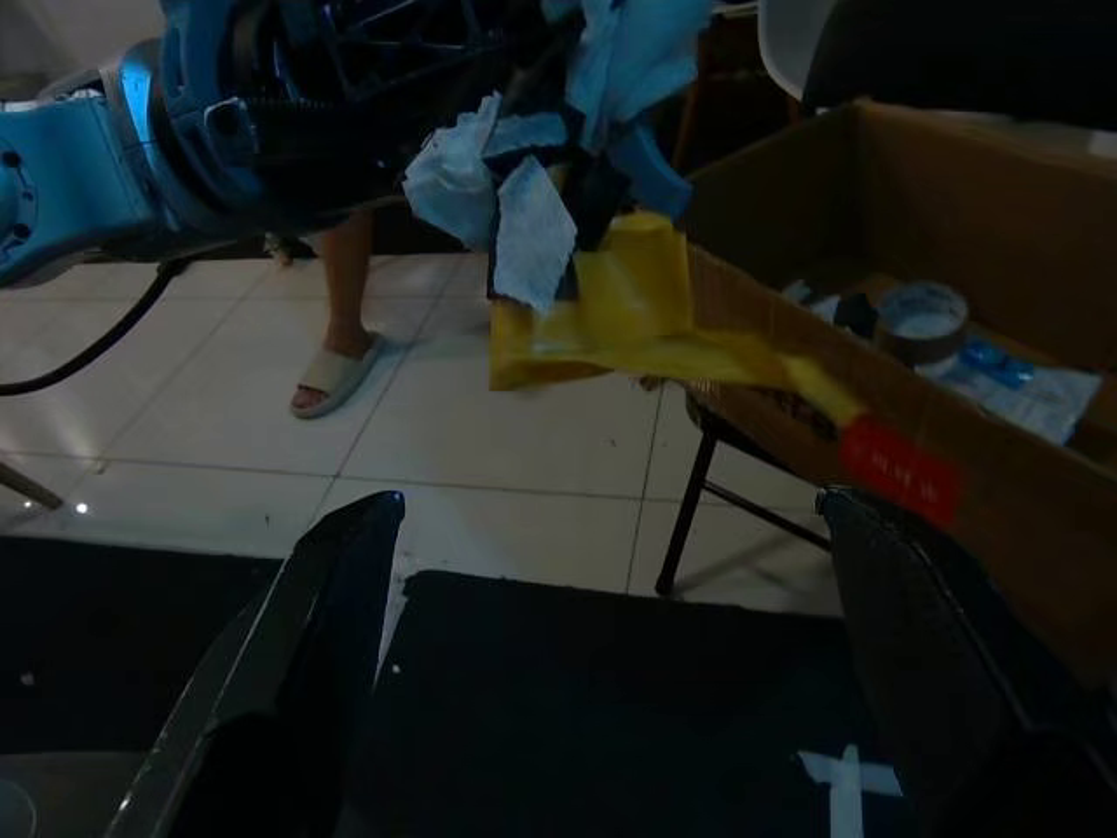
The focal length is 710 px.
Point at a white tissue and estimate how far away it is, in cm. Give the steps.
Position in the image: (536, 234)
Endpoints: (532, 305), (541, 166)
Apparent size = √((541 − 532)² + (305 − 166)²) = 139 px
Physical size ≈ 2.6 cm
Depth = focal length × physical size / apparent size = 710 × 2.6 / 139 = 13.3 cm
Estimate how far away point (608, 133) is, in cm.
13.9
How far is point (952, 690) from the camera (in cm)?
7.3
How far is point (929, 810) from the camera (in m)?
0.075
